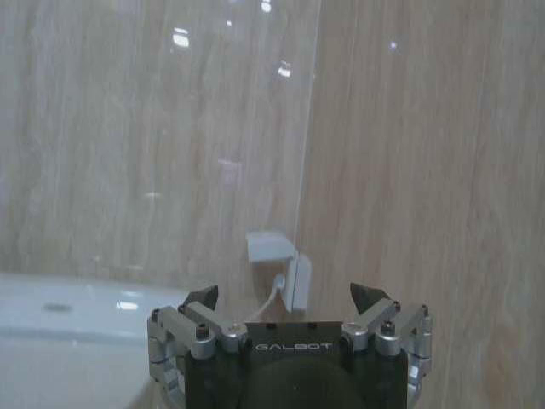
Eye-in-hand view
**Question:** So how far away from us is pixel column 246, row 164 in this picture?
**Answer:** 741 mm

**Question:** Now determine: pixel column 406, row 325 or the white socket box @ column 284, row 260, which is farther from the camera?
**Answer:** the white socket box @ column 284, row 260

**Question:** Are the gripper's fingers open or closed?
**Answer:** Open

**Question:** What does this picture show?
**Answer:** A robot gripper faces glossy beige wall panels with a small white fixture and cord on them, and a smooth white surface is at the lower left.

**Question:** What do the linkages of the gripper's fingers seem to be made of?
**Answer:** They seem to be made of silver-grey metal.

